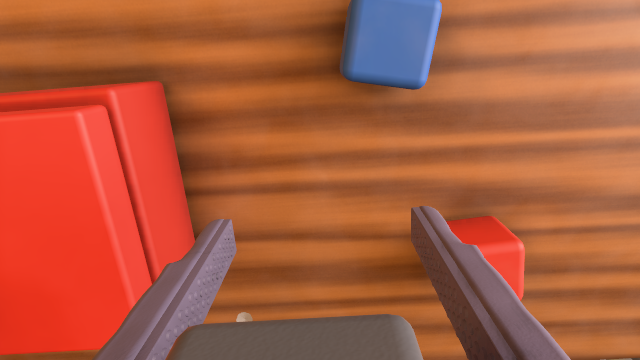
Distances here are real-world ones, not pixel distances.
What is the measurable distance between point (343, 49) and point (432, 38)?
6.3 centimetres

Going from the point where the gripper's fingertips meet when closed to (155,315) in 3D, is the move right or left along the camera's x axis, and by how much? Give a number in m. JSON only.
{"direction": "left", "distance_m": 0.047}

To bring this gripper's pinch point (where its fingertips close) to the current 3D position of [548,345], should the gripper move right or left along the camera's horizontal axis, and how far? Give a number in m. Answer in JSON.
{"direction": "right", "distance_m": 0.050}

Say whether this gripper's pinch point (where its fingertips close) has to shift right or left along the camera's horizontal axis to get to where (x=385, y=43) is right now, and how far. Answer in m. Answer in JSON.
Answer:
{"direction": "right", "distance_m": 0.042}

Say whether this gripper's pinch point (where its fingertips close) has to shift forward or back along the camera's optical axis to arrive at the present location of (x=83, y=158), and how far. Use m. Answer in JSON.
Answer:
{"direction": "forward", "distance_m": 0.048}

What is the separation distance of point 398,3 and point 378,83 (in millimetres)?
51

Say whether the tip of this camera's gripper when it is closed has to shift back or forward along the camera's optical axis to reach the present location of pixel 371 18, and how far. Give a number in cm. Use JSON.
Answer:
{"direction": "forward", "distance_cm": 6.8}

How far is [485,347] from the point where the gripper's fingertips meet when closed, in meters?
0.09

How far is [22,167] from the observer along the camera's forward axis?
0.22 metres

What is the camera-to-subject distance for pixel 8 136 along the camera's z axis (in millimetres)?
211

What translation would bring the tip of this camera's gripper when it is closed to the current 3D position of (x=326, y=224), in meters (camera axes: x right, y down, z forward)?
(0.005, 0.020, 0.181)

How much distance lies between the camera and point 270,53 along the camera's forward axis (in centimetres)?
29.9

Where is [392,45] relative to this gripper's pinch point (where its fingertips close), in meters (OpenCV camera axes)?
(0.047, -0.112, 0.073)

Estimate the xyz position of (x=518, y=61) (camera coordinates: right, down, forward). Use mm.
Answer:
(164, -98, 299)

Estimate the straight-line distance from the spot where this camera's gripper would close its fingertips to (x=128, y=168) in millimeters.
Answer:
158

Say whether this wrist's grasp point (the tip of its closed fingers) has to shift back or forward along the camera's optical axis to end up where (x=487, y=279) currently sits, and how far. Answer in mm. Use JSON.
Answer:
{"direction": "back", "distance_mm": 61}

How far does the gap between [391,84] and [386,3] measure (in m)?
0.05

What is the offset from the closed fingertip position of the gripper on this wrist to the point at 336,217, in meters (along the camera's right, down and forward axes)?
(0.015, 0.013, 0.178)

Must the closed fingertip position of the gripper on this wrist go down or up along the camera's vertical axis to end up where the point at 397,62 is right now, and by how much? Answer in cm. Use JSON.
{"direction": "up", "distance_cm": 10.2}

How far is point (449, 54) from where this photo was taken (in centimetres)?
29.8
